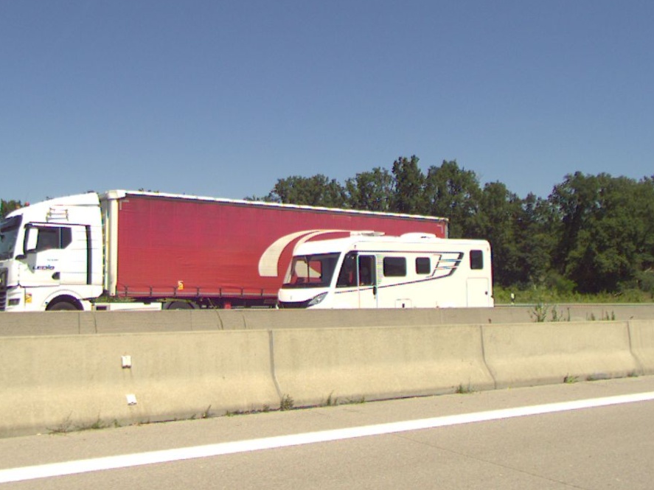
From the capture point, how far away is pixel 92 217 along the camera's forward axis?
1957 cm

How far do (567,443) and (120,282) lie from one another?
1544cm

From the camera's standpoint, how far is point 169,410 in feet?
22.5

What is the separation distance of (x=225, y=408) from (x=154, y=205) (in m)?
14.7

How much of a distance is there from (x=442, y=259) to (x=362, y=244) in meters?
2.66

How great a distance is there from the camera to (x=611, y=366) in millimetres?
11906

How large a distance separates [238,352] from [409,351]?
2585 mm

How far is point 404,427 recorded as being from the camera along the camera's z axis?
6.96 metres

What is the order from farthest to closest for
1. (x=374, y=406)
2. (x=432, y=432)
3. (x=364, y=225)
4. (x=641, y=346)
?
(x=364, y=225) > (x=641, y=346) > (x=374, y=406) > (x=432, y=432)

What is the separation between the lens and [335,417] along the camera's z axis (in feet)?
23.7

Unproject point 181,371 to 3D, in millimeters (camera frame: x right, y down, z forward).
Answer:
(-1480, 1232, 7227)

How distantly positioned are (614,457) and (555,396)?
2.86 meters

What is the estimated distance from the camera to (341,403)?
803cm

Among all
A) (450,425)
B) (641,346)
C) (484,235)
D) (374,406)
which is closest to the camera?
(450,425)

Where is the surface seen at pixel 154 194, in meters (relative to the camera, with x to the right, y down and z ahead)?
(-5.12, -1.47, 21.07)

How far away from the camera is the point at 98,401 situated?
21.5ft

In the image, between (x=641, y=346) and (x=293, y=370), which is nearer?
(x=293, y=370)

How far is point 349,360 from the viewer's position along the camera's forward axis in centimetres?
873

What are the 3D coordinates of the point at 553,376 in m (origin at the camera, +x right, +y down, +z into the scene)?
(3.11, 1.77, 10.86)

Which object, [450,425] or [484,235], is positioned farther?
[484,235]

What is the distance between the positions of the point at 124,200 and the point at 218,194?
303 cm

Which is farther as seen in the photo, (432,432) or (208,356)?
(208,356)

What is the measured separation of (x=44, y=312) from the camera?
336 inches
